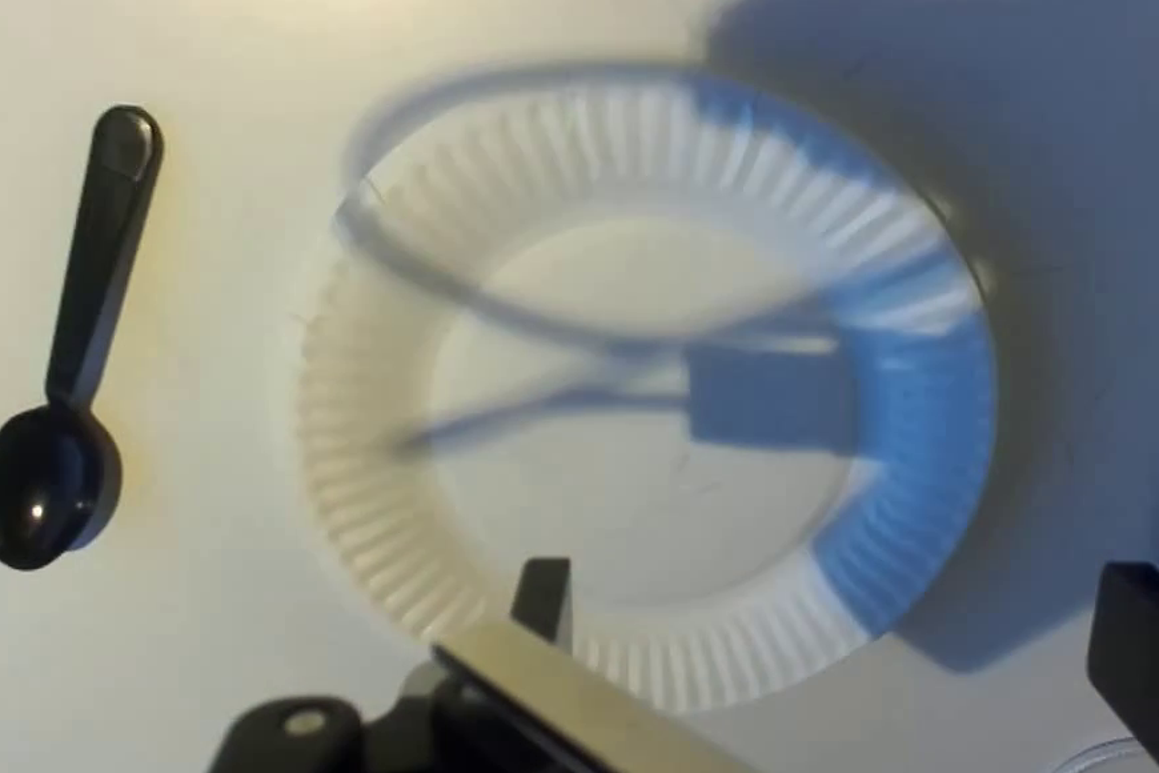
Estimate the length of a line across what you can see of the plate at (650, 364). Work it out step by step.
Physical span ≈ 21.5 cm
Edge pixels: (319, 285), (983, 478)
Span in pixels = √((983 - 319)² + (478 - 285)²) = 691 px
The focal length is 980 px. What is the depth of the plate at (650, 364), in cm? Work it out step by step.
Depth = focal length × physical span / span in pixels = 980 × 21.5 / 691 = 30.5 cm
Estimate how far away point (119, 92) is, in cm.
27.0
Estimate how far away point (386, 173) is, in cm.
27.7
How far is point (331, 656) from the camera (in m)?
0.360
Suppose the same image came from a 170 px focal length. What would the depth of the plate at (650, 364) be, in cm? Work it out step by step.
Depth = focal length × physical span / span in pixels = 170 × 21.5 / 691 = 5.3 cm
